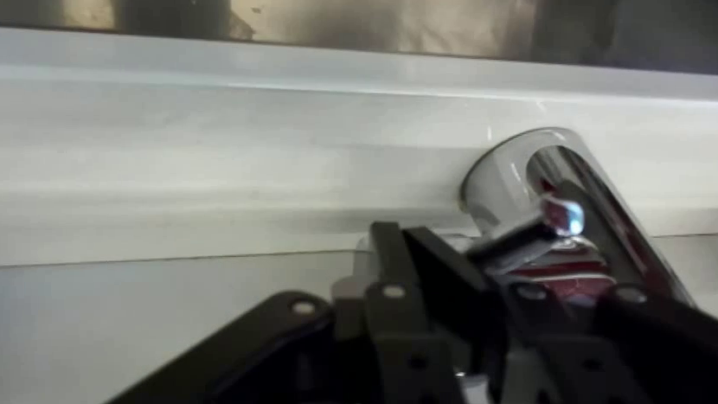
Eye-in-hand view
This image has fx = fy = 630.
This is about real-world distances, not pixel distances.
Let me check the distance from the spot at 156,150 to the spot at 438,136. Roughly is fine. My estimate is 10 centimetres.
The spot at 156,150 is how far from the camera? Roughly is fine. Roughly 20 centimetres from the viewpoint.
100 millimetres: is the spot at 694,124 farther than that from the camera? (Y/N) Y
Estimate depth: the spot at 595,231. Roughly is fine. The depth is 23 centimetres.
